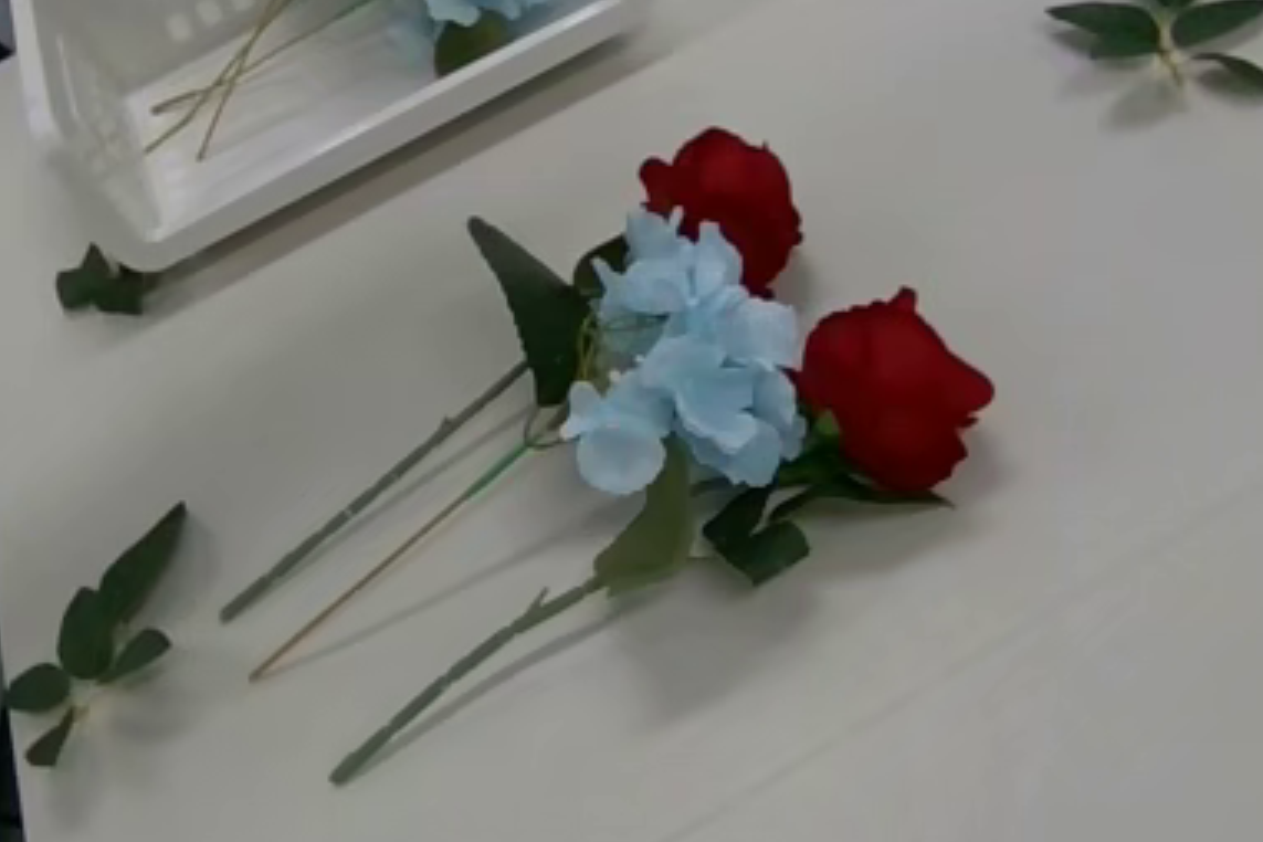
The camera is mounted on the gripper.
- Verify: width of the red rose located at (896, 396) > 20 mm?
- Yes.
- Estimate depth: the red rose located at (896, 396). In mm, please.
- Roughly 510 mm.
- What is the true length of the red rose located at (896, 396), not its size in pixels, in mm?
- Roughly 79 mm.
